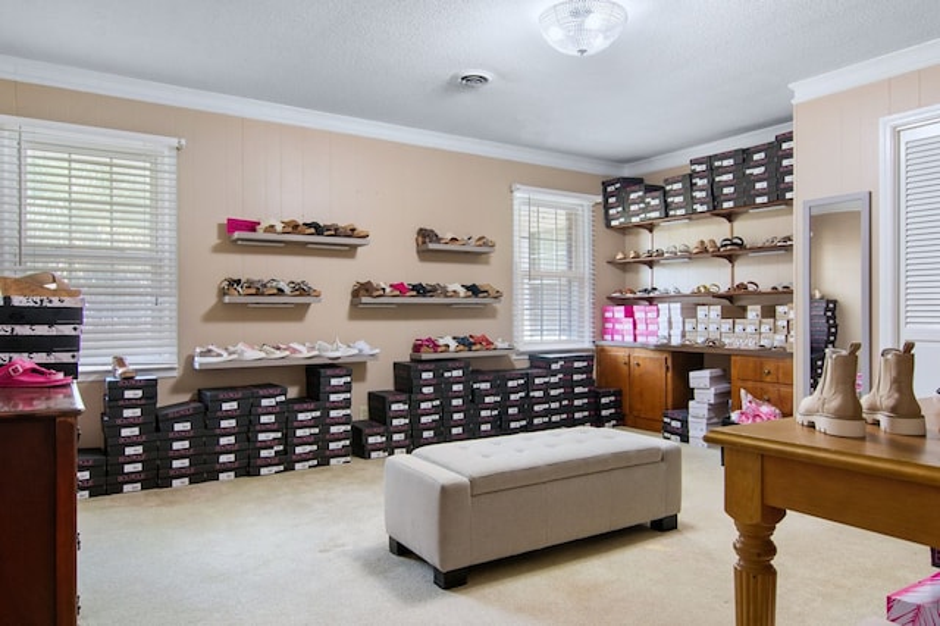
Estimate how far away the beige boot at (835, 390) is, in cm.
143.4
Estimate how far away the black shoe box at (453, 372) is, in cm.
537.1
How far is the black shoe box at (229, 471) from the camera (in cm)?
437.5
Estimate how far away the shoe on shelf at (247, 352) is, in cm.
461.3
